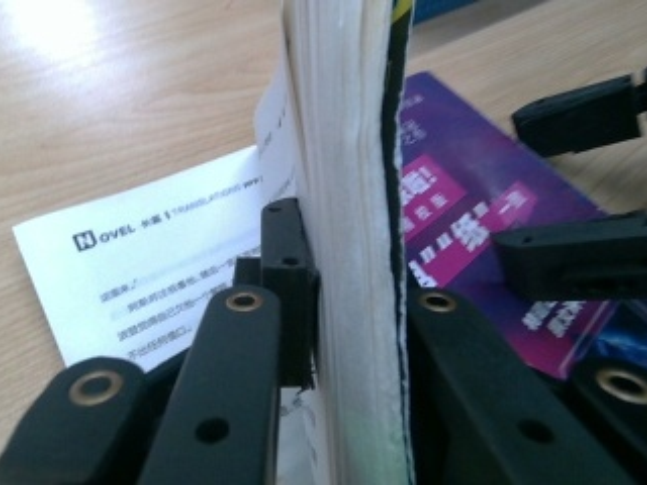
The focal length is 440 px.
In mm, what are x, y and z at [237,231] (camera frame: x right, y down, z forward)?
(-31, -4, 154)

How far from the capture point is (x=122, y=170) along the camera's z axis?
0.16m

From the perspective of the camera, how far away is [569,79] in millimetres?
232

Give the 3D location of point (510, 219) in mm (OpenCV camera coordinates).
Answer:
(67, -8, 163)

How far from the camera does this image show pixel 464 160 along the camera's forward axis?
0.18m

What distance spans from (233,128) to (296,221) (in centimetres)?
10.0

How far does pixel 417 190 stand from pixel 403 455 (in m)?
0.11

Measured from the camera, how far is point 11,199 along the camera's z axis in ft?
0.49

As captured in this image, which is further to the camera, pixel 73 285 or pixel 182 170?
pixel 182 170

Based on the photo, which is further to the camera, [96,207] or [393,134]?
[96,207]

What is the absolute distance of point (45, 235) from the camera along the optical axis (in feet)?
0.46

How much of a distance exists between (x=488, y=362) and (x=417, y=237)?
9.1 centimetres

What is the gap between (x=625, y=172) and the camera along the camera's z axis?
19.7 centimetres

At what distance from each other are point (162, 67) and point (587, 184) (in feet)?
0.63

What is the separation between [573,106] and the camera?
0.17 m

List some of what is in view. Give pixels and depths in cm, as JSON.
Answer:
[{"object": "white printed page", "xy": [162, 251], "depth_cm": 14.5}]

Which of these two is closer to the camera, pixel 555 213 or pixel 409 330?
pixel 409 330

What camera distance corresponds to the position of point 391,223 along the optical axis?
0.225 ft
